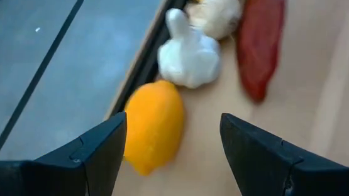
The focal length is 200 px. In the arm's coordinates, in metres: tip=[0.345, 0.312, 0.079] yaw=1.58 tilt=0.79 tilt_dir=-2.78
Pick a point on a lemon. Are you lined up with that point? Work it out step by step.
Lemon: at (150, 127)
Spot straight below the gripper: (199, 138)
Error right in the picture ≈ -0.030 m
Error up in the picture ≈ 0.004 m
Picture right, in the arm's axes = (cos(yaw), sin(yaw)) = (cos(1.58), sin(1.58)) = (-0.009, 1.000)
Picture up, in the arm's axes = (-sin(yaw), cos(yaw)) = (-1.000, -0.009)
Move = error right × picture right + error up × picture up = -0.030 × (-0.009, 1.000) + 0.004 × (-1.000, -0.009) = (-0.004, -0.030) m
New position = tip + move = (0.345, 0.312) + (-0.004, -0.030) = (0.341, 0.282) m
Length of the move = √((-0.004)² + (-0.030)²) = 0.030 m
Lined up (within 0.02 m)? 0.030 ≥ 0.02, so no
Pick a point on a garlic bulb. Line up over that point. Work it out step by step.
Garlic bulb: at (191, 58)
Spot straight below the gripper: (199, 138)
Error right in the picture ≈ 0.004 m
Error up in the picture ≈ 0.059 m
Picture right, in the arm's axes = (cos(yaw), sin(yaw)) = (cos(1.58), sin(1.58)) = (-0.009, 1.000)
Picture up, in the arm's axes = (-sin(yaw), cos(yaw)) = (-1.000, -0.009)
Move = error right × picture right + error up × picture up = 0.004 × (-0.009, 1.000) + 0.059 × (-1.000, -0.009) = (-0.059, 0.003) m
New position = tip + move = (0.345, 0.312) + (-0.059, 0.003) = (0.286, 0.315) m
Length of the move = √((-0.059)² + 0.003²) = 0.059 m
Lined up to begin with (within 0.02 m)? 0.059 ≥ 0.02, so no
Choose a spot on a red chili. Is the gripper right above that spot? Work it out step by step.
Red chili: at (260, 35)
Spot straight below the gripper: (199, 138)
Error right in the picture ≈ 0.062 m
Error up in the picture ≈ 0.079 m
Picture right, in the arm's axes = (cos(yaw), sin(yaw)) = (cos(1.58), sin(1.58)) = (-0.009, 1.000)
Picture up, in the arm's axes = (-sin(yaw), cos(yaw)) = (-1.000, -0.009)
Move = error right × picture right + error up × picture up = 0.062 × (-0.009, 1.000) + 0.079 × (-1.000, -0.009) = (-0.080, 0.061) m
New position = tip + move = (0.345, 0.312) + (-0.080, 0.061) = (0.265, 0.373) m
Length of the move = √((-0.080)² + 0.061²) = 0.101 m
Lined up (within 0.02 m)? 0.101 ≥ 0.02, so no
